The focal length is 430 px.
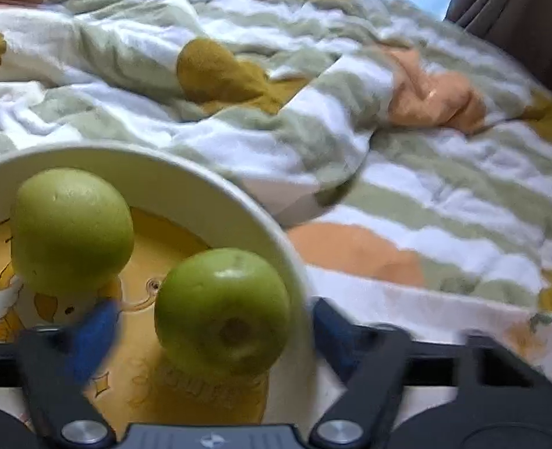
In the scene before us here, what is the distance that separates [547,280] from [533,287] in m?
0.057

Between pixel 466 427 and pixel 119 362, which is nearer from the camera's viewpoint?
pixel 466 427

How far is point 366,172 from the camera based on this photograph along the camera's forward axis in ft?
1.860

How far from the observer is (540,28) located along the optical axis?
95.8cm

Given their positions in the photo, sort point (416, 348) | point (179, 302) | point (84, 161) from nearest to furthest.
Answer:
1. point (416, 348)
2. point (179, 302)
3. point (84, 161)

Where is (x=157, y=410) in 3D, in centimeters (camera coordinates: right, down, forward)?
(-4.5, 7.5, 15.8)

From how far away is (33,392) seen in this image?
0.205 feet

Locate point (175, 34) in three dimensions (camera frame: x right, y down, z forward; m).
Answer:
(-0.136, -0.267, 0.559)

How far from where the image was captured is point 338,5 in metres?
0.803

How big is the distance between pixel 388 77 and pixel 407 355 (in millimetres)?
594

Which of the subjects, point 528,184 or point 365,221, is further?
point 528,184

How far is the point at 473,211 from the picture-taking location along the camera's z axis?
564mm

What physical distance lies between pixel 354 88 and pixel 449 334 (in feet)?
1.370

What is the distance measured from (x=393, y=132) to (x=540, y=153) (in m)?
0.315

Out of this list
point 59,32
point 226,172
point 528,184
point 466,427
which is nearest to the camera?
point 466,427

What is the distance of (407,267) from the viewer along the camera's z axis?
1.379 feet

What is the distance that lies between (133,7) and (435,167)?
543 mm

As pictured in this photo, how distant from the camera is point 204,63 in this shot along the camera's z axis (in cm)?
53.8

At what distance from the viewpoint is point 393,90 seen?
609mm

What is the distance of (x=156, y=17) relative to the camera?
0.599 meters

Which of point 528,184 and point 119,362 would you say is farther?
point 528,184

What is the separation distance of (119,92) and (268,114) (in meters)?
0.210

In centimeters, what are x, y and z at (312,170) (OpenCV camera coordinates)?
(4.0, -5.8, 46.5)
